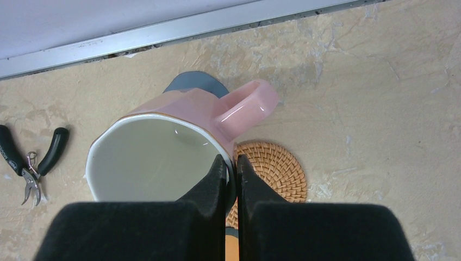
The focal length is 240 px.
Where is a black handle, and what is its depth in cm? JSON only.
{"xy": [60, 140], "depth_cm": 25.2}
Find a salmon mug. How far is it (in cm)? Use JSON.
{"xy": [156, 150], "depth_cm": 16.3}
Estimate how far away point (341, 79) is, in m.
0.24
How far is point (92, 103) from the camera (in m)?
0.26
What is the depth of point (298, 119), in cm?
24.2
